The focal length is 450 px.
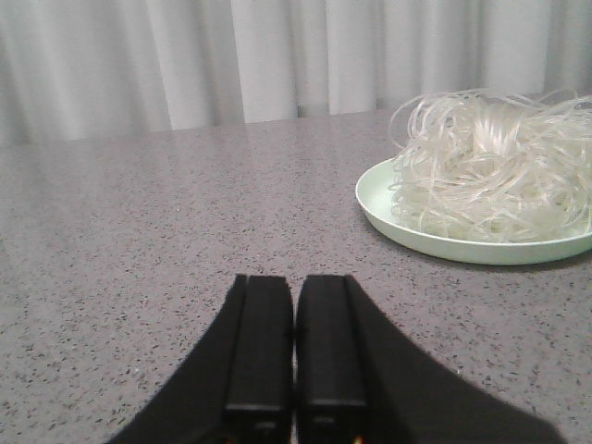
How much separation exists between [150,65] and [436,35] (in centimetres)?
43.0

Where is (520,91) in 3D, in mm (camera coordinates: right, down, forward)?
(337, -166, 690)

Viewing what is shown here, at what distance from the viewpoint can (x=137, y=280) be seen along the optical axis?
0.305m

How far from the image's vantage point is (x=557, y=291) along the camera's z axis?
24.9 centimetres

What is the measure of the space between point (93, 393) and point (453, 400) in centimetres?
19.9

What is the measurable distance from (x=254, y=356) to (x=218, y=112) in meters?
0.687

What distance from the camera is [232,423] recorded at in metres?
0.071

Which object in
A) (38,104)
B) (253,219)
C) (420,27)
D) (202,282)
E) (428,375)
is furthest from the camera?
(38,104)

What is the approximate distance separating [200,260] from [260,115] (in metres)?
0.422

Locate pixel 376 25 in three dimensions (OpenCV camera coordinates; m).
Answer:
(0.118, -0.260, 0.673)

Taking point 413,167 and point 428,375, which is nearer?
point 428,375

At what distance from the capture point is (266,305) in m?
0.100

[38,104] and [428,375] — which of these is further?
[38,104]

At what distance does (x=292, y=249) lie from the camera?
32.2 cm

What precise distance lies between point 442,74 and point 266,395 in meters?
0.685

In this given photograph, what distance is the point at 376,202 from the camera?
0.367 meters

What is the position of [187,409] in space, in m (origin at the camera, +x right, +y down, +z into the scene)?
(-0.016, 0.031, 0.067)

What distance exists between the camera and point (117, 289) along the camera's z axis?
299 millimetres

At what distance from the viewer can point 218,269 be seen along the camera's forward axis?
1.009 ft

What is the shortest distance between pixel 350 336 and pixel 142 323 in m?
0.200

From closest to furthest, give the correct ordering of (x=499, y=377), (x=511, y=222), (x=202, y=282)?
(x=499, y=377), (x=511, y=222), (x=202, y=282)

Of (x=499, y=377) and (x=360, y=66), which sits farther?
(x=360, y=66)

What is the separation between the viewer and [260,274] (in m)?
0.296
